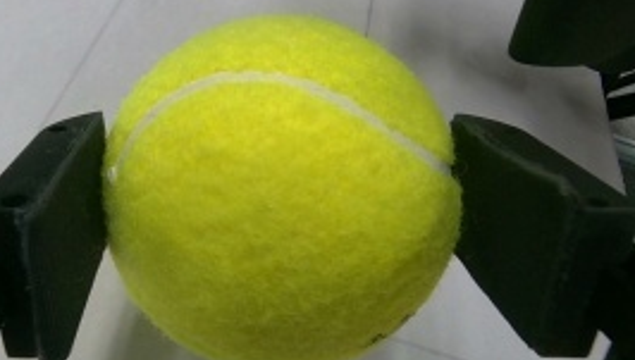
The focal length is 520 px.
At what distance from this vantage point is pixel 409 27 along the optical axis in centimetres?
23.3

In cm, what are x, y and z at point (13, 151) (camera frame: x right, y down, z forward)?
(-8.7, -0.8, 13.8)

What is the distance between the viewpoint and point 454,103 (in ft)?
0.699

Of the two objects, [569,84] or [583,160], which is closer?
[583,160]

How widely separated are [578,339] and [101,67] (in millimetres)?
152

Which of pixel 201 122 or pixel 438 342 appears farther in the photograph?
pixel 438 342

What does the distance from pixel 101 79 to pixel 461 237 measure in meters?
0.127

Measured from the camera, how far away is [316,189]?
0.067 meters

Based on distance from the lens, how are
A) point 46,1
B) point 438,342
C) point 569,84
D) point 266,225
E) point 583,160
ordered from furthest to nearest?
1. point 569,84
2. point 583,160
3. point 46,1
4. point 438,342
5. point 266,225

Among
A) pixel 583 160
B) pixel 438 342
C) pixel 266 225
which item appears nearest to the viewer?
pixel 266 225

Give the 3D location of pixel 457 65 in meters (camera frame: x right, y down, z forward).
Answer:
(0.057, -0.048, 0.228)

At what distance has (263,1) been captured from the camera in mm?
212

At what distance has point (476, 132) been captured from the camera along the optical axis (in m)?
0.086

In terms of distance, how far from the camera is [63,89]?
156mm

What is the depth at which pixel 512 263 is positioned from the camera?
0.080 metres

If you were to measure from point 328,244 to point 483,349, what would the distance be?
10.4cm

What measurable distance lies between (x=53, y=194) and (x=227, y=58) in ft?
0.101

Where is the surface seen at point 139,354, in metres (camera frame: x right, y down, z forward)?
(-0.043, 0.042, 0.120)

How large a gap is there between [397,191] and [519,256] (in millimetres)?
21

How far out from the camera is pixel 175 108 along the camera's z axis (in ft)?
0.231

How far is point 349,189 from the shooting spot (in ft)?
0.225

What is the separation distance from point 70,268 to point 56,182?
14 mm
